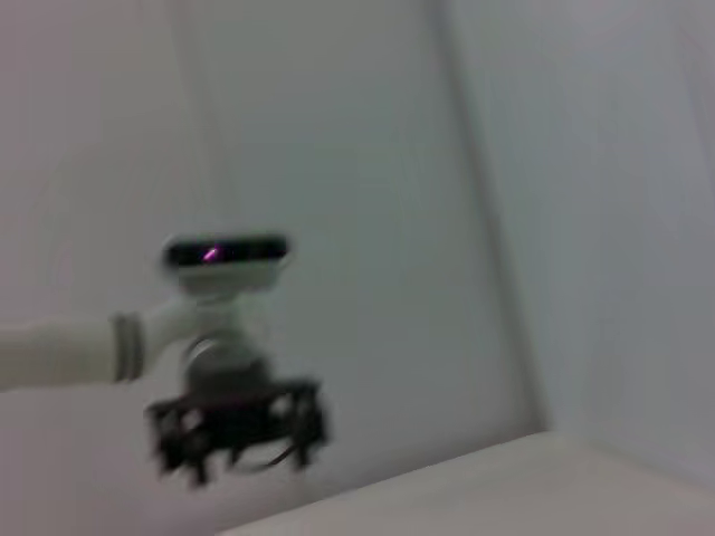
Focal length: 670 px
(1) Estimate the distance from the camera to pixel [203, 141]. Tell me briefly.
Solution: Somewhere near 0.889 m.
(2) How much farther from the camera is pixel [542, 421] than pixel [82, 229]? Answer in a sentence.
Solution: Pixel [542, 421] sits 0.179 m further back.
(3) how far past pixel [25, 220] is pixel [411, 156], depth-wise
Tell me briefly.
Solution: By about 0.131 m.
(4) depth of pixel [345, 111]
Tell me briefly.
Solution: Around 0.939 m.
